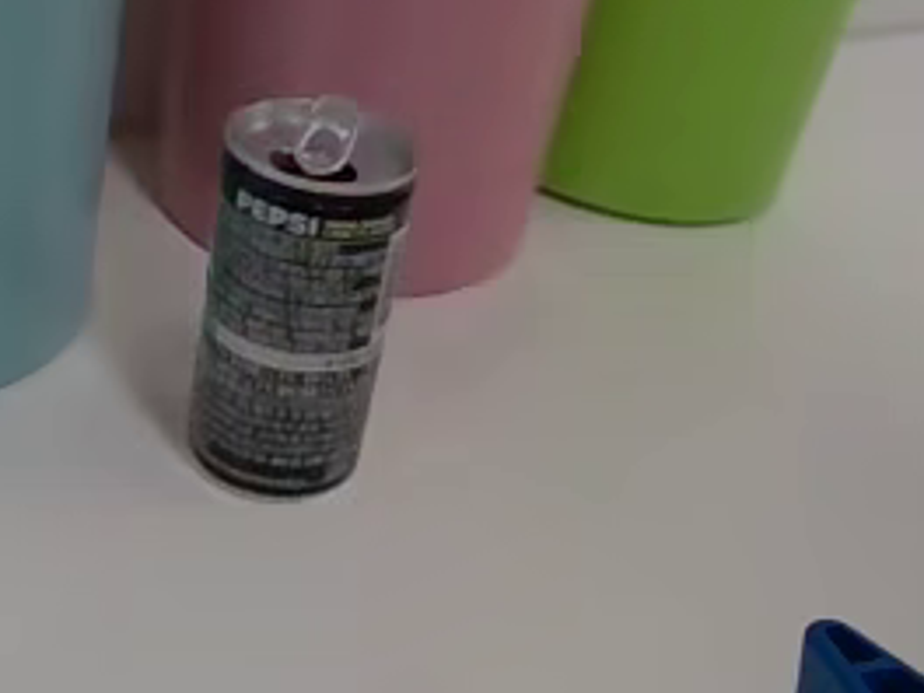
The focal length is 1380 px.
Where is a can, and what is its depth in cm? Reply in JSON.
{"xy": [309, 229], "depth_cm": 34.9}
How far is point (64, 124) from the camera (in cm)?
39.3
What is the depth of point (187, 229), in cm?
52.1
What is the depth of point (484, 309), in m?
0.502
